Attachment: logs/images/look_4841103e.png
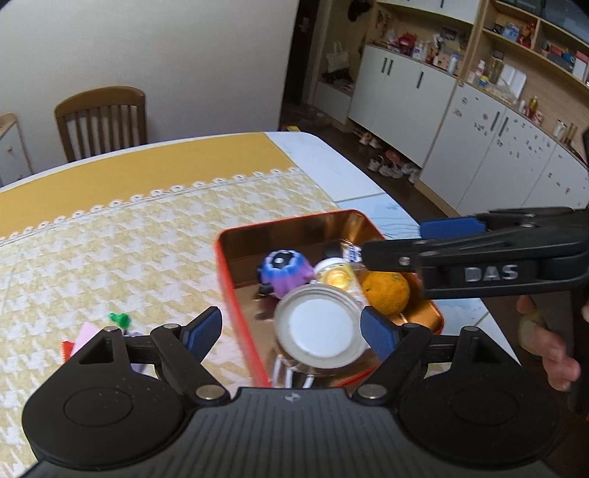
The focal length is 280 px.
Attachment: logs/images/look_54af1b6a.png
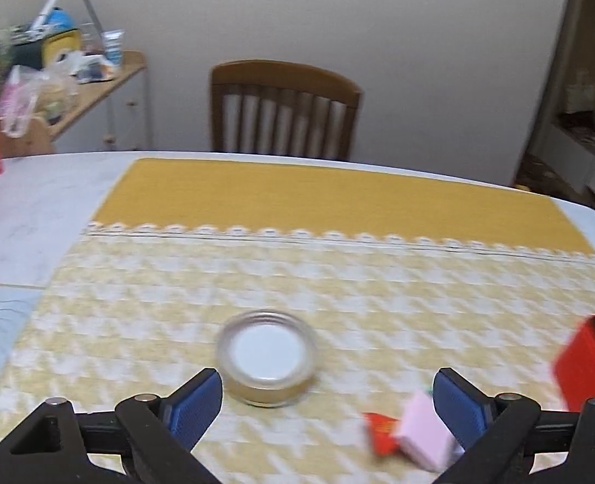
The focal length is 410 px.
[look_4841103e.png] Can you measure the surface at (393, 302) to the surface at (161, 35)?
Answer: About 1196 mm apart.
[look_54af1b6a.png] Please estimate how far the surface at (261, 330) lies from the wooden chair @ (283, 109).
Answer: Roughly 977 mm in a straight line.
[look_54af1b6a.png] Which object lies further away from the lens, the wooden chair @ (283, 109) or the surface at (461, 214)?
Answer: That's the wooden chair @ (283, 109).
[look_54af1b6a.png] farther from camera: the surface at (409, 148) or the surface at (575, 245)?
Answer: I think the surface at (409, 148).
